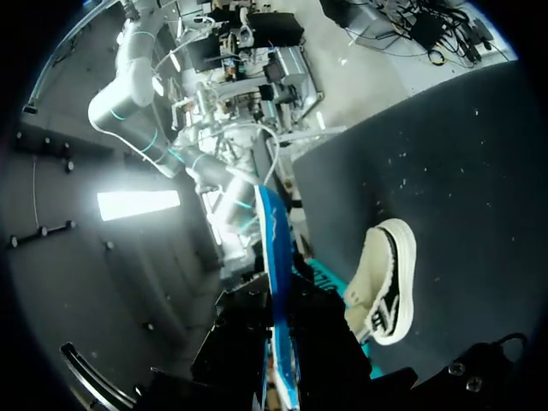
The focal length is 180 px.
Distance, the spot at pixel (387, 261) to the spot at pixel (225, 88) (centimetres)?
219.9
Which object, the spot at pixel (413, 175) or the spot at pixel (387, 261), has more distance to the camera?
spot at pixel (387, 261)
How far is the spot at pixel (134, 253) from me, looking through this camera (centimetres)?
223.9
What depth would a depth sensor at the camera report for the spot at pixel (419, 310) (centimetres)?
20.5
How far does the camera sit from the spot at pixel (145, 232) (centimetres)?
294.9
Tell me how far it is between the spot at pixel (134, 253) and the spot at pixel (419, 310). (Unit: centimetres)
343.2
